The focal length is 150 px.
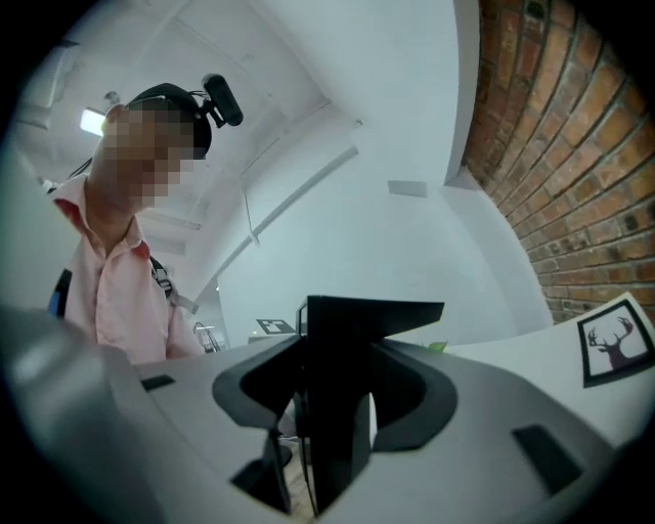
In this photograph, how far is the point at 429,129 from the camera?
44.8 centimetres

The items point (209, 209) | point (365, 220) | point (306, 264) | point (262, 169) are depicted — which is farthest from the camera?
point (209, 209)

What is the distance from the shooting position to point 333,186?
1.151 meters

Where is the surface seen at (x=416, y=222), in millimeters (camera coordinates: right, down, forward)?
(492, -215, 835)

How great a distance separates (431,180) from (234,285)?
2013 millimetres

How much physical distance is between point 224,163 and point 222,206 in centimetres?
64.3

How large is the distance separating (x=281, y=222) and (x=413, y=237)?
1.090 meters

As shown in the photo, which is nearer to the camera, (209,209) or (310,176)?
(310,176)

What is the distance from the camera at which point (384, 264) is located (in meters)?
0.892

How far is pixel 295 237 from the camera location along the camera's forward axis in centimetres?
124.8

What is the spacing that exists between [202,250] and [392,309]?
10.039 ft

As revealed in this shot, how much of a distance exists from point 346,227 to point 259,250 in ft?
3.040

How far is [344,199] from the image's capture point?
42.80 inches

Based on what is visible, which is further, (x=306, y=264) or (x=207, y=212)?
(x=207, y=212)

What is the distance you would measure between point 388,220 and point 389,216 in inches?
1.10

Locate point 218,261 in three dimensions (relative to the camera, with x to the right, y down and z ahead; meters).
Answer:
(-1.511, 0.035, 1.771)

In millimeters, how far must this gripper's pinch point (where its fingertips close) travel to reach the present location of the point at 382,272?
841

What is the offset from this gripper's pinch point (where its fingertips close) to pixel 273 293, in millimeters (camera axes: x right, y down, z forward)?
(-506, 247, 1170)

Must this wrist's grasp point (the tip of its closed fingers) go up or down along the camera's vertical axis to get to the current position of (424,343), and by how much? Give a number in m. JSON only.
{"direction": "down", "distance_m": 0.408}

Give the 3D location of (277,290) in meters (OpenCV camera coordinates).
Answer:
(-0.468, 0.268, 1.260)

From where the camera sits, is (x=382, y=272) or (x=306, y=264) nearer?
(x=382, y=272)

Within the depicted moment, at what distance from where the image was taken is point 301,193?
129.1 cm

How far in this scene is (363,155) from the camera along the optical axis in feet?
3.464

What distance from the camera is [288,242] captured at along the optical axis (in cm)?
127.8

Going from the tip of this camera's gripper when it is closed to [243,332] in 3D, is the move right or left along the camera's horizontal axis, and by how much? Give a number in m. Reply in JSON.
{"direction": "left", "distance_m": 0.954}

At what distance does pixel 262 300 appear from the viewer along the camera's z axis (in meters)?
1.333

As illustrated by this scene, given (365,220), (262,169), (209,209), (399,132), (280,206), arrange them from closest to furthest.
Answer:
(399,132)
(365,220)
(280,206)
(262,169)
(209,209)
